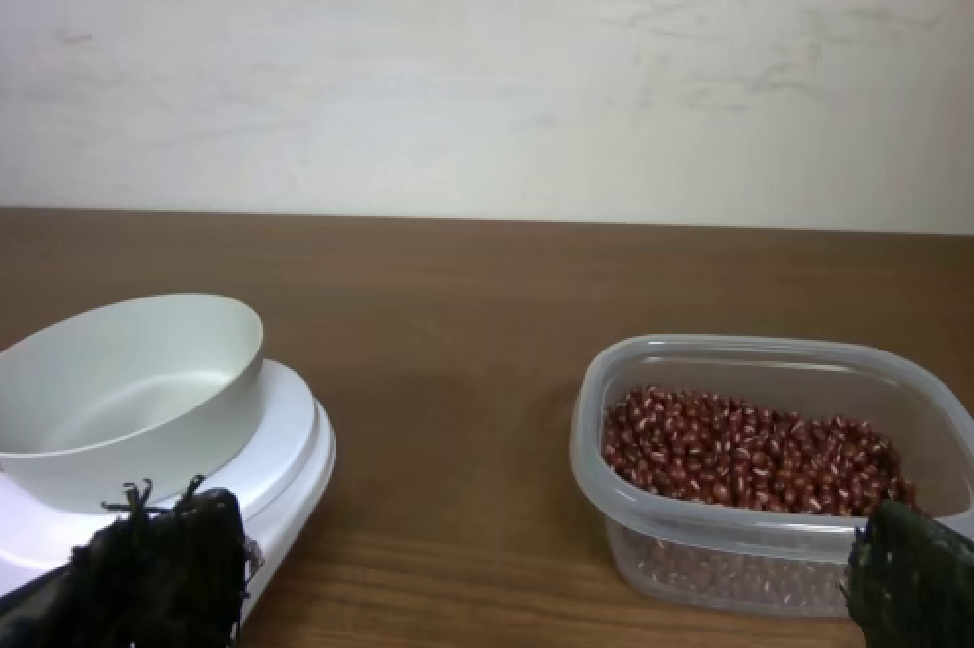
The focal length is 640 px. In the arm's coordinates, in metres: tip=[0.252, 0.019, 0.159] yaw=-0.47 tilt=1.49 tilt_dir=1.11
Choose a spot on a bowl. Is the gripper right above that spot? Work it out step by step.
Bowl: at (107, 405)
Where the gripper would land: below the image
Gap right in the image ≈ -0.236 m
Gap up in the image ≈ 0.187 m
Image right, in the arm's axes = (cos(yaw), sin(yaw)) = (cos(-0.47), sin(-0.47)) = (0.892, -0.453)
Image up, in the arm's axes = (-sin(yaw), cos(yaw)) = (0.453, 0.892)
Move = gap right × image right + gap up × image up = -0.236 × (0.892, -0.453) + 0.187 × (0.453, 0.892) = (-0.126, 0.274) m
Target = tip + move = (0.252, 0.019) + (-0.126, 0.274) = (0.126, 0.293) m
Distance to move = √((-0.126)² + 0.274²) = 0.302 m
Lined up (within 0.02 m)? 0.302 ≥ 0.02, so no
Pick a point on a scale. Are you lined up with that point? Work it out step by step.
Scale: at (10, 537)
Where the gripper would land: below the image
Gap right in the image ≈ -0.233 m
Gap up in the image ≈ 0.113 m
Image right, in the arm's axes = (cos(yaw), sin(yaw)) = (cos(-0.47), sin(-0.47)) = (0.892, -0.453)
Image up, in the arm's axes = (-sin(yaw), cos(yaw)) = (0.453, 0.892)
Move = gap right × image right + gap up × image up = -0.233 × (0.892, -0.453) + 0.113 × (0.453, 0.892) = (-0.157, 0.206) m
Target = tip + move = (0.252, 0.019) + (-0.157, 0.206) = (0.095, 0.225) m
Distance to move = √((-0.157)² + 0.206²) = 0.259 m
Lined up (within 0.02 m)? 0.259 ≥ 0.02, so no
